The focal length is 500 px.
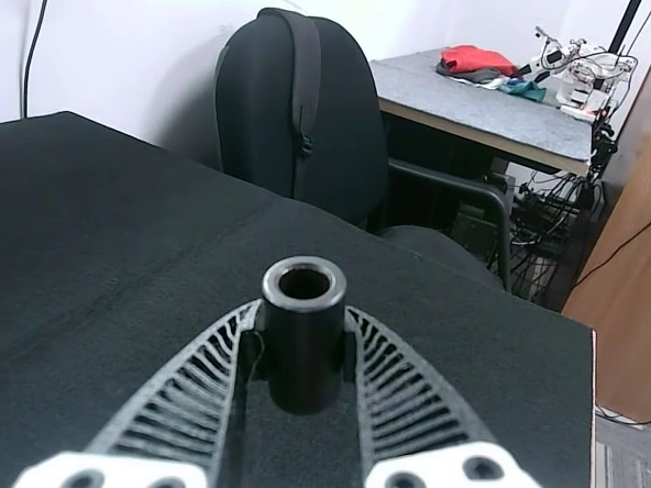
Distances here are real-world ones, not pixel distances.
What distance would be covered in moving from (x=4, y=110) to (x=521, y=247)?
1883mm

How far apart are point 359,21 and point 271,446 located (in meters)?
1.55

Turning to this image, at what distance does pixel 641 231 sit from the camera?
133.5 centimetres

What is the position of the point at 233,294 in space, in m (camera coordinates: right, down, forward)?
(-0.066, 0.036, 0.359)

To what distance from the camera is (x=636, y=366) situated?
147.0 centimetres

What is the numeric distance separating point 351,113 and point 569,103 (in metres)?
1.02

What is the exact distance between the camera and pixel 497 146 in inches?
50.68

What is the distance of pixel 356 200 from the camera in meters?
1.19

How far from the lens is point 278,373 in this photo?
12.3 cm

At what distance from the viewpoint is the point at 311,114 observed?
0.96 m

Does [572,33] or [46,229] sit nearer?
[46,229]

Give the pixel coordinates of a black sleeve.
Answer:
[304, 306]

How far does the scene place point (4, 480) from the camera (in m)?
0.22

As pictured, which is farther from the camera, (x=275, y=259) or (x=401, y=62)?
(x=401, y=62)

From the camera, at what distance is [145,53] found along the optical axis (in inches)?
30.69

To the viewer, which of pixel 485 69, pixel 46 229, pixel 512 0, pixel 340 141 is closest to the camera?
pixel 46 229

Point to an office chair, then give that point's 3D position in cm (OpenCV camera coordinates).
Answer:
(301,119), at (-4.4, -23.4, 92.9)

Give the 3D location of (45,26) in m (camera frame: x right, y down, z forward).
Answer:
(-0.344, -0.267, 0.605)

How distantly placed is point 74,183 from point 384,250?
0.963 feet
